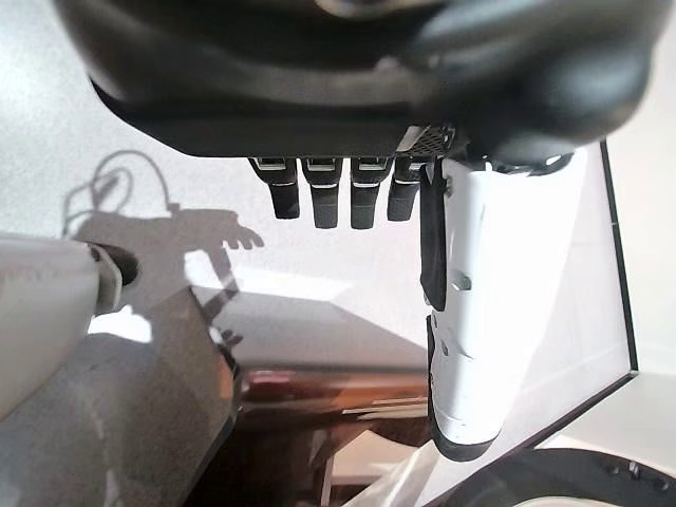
Which one's further back, the surface at 107,461 or the surface at 631,374?
[a] the surface at 107,461
[b] the surface at 631,374
[b] the surface at 631,374
The surface at 294,252 is it farther from camera than the surface at 163,372?
[a] No
[b] Yes
[b] Yes
Estimate the distance between the camera and the surface at 241,268.
[a] 61.2 centimetres
[b] 109.1 centimetres
[c] 194.7 centimetres
[d] 347.2 centimetres
[a] 61.2 centimetres
What's the 3D distance the surface at 77,402 to the surface at 163,372?
[a] 2.7 centimetres
[b] 21.5 centimetres
[c] 5.4 centimetres
[d] 10.8 centimetres
[d] 10.8 centimetres
how far the surface at 631,374 from the surface at 107,461
[a] 370.9 centimetres
[b] 745.4 centimetres
[c] 184.6 centimetres
[c] 184.6 centimetres
Estimate how far from the lens the surface at 47,99 is.
[a] 22.7 centimetres
[b] 49.4 centimetres
[b] 49.4 centimetres
How far off is the surface at 77,402 from whoever took this picture?
[a] 32.5 centimetres
[b] 47.3 centimetres
[b] 47.3 centimetres
